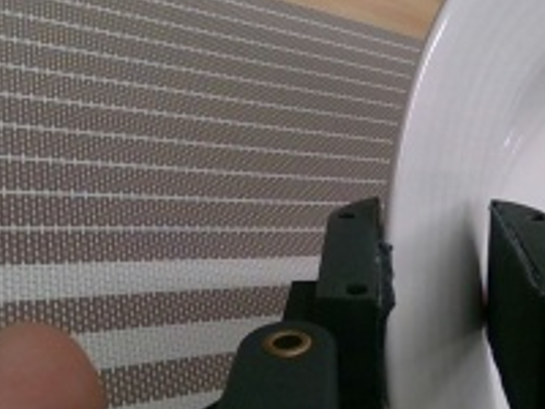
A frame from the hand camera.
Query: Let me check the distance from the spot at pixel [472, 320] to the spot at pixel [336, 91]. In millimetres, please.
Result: I'd say 221 millimetres.
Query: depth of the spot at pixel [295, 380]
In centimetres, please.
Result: Roughly 6.4 centimetres.
